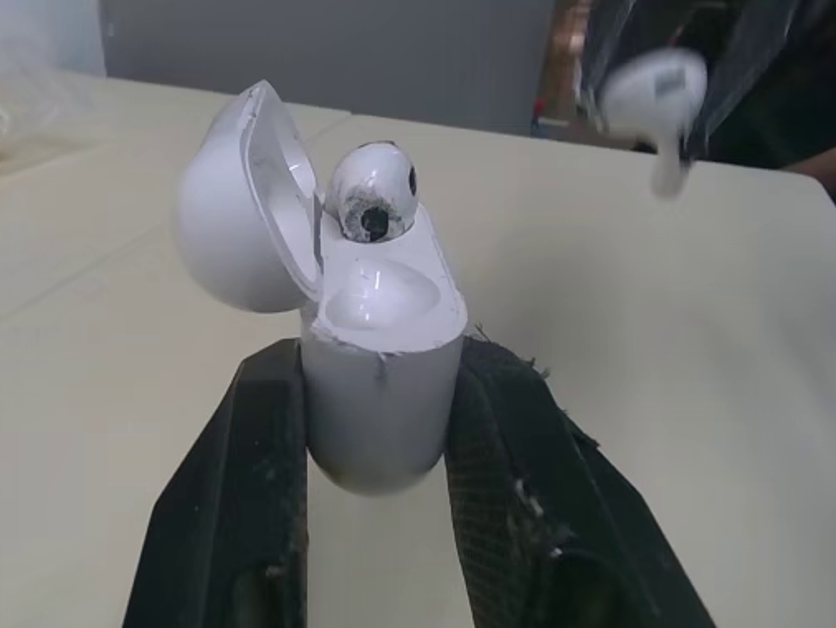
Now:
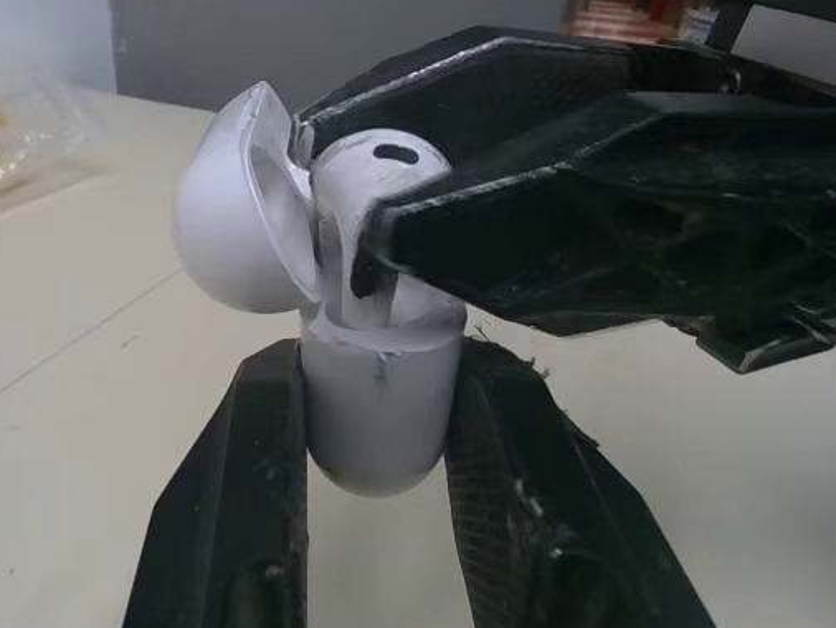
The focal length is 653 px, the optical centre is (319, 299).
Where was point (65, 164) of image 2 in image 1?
[44, 139]
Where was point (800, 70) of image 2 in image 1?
out of view
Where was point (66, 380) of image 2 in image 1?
[26, 338]
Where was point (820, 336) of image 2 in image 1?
moved
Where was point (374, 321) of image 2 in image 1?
moved
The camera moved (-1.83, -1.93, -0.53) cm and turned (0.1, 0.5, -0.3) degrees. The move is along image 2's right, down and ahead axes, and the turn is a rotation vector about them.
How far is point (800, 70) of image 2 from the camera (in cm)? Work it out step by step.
Match in image 1: out of view, so can't triangulate
Depth ≈ 9.2 cm
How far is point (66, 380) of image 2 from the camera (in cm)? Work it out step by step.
Match in image 1: (26, 338)
Lens distortion: small
Corrected for the turn = (26, 338) rotated by (-0.1, -0.5, 0.3) degrees = (19, 338)
Disparity in x = 19 - 66 = -47 px
Pixels from centre = 19 - 319 = -300 px
Depth = (focal length × move right - pixels from centre × move ahead) / disparity = (653 × (-1.83) - (-300) × (-0.53)) / (-47) = (-1194.99 - 159) / (-47) = -1353.99 / (-47) = 28.8 cm
